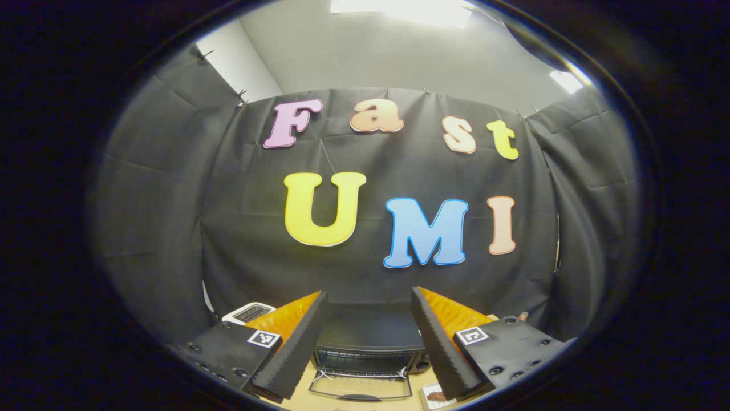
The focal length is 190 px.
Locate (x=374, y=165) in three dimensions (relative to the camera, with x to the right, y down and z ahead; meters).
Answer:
(0.038, -0.205, 0.736)

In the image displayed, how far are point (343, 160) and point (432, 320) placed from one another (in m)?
0.742

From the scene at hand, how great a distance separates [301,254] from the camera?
666 millimetres

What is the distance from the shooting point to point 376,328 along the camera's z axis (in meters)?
0.521

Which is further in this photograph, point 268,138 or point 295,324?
point 268,138

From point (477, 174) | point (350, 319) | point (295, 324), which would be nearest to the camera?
point (295, 324)

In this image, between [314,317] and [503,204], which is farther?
[503,204]

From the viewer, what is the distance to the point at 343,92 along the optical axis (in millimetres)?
819

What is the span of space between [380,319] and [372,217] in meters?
0.454

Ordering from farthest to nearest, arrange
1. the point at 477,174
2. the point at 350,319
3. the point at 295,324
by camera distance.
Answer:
the point at 477,174
the point at 350,319
the point at 295,324

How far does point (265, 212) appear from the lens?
69.7cm

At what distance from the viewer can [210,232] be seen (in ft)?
2.148

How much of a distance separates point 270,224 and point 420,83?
2.296 m

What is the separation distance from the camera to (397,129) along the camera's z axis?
30.16 inches

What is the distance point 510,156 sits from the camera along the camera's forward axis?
721 millimetres

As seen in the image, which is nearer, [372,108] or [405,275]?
[405,275]

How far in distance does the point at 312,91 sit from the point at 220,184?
77.6 centimetres

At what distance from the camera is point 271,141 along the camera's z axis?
771mm

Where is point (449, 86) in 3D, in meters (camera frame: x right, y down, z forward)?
(1.014, -1.699, 1.556)

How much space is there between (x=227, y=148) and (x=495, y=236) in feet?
4.734

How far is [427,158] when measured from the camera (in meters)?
0.736

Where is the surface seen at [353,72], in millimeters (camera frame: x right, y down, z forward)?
(-142, -1856, 1580)

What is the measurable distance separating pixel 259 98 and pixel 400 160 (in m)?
1.903
